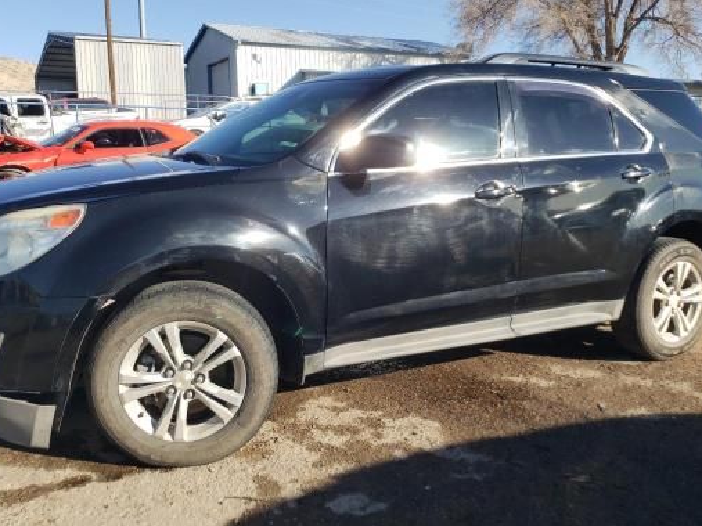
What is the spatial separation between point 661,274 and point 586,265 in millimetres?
649

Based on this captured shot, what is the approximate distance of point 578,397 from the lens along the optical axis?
12.3ft

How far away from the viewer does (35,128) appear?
18.5m

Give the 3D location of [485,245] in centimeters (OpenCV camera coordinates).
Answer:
(71, -9, 350)

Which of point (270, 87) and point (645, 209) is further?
point (270, 87)

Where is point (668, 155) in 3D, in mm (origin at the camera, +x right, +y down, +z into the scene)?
(1995, -677, 4188)

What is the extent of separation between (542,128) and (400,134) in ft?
3.40

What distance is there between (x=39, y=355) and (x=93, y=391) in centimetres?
27

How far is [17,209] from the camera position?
2.75 m

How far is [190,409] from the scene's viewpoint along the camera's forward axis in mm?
3045

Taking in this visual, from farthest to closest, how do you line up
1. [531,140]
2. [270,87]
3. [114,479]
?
[270,87] → [531,140] → [114,479]

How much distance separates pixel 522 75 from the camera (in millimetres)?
3826

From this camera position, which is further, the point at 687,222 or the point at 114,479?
the point at 687,222

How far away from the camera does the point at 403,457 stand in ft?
10.1

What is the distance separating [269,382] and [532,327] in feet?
5.23

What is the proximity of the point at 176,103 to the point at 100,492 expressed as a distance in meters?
29.1

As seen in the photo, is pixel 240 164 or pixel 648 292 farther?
pixel 648 292

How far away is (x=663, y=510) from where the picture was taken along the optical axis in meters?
2.68

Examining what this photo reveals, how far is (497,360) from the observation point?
4334 mm

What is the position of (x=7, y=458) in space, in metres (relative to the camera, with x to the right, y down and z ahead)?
(-1.59, 0.91, 3.08)

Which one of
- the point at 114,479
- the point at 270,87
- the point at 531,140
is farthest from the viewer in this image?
the point at 270,87

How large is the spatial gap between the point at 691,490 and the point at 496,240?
4.71 feet

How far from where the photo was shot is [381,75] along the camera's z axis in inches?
144
